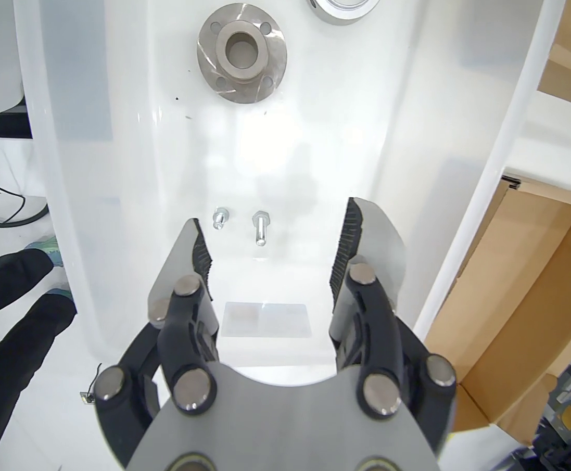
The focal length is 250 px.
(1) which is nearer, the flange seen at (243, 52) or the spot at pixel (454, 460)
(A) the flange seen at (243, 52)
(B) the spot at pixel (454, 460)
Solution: A
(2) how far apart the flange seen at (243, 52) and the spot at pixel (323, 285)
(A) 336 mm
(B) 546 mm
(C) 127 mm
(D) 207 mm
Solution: D
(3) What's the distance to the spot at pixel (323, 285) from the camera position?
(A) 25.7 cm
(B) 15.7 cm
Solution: A
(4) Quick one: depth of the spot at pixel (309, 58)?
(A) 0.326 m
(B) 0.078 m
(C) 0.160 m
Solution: C
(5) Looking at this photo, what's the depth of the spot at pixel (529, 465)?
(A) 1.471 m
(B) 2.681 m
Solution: B
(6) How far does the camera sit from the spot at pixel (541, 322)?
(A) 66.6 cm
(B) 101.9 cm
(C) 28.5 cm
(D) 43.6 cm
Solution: C
